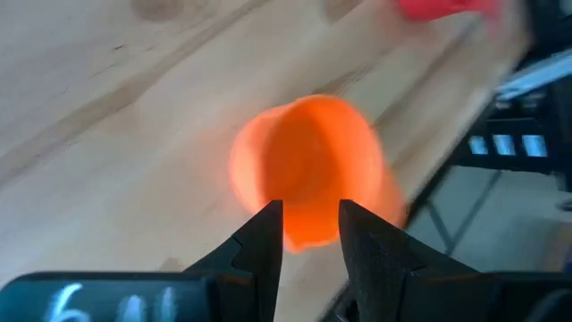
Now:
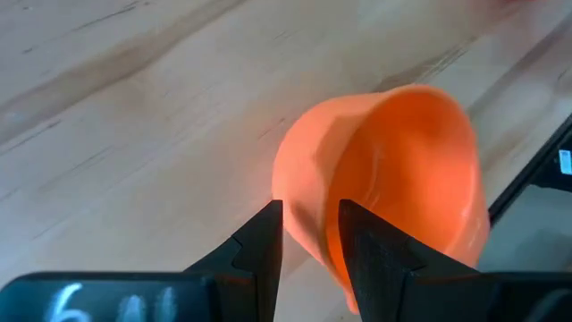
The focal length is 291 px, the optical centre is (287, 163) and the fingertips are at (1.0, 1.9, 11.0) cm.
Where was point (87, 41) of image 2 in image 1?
[95, 85]
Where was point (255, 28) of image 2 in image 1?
[215, 60]
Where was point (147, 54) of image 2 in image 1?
[139, 87]
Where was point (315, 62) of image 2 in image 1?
[259, 81]
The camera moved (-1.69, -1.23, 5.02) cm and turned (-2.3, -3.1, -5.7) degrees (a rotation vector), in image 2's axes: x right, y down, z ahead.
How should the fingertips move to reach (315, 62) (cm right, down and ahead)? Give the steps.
In image 1: (259, 81)
Lens distortion: small
With the camera's turn undone = (259, 81) rotated by (2.3, 3.1, 5.7) degrees = (283, 67)
Disparity in x = 283 - 315 = -32 px
Pixels from centre = 283 - 287 = -4 px
Depth = (focal length * move right - pixels from centre * move ahead) / disparity = (291 * (-1.69) - (-4) * 5.02) / (-32) = (-491.79 - (-20.08)) / (-32) = -471.71 / (-32) = 14.7 cm
Right of the camera = (x - centre x) * depth / focal length = (315 - 287) * 14.7 / 291 = 1.4 cm
Down from the camera = (y - centre y) * depth / focal length = (62 - 163) * 14.7 / 291 = -5.1 cm
Offset = (right, down, depth) - fingertips = (1.4, -5.1, 14.7) - (1.0, 1.9, 11.0) = (0.4, -7.0, 3.7) cm
Would the fingertips close on that exact spot? no
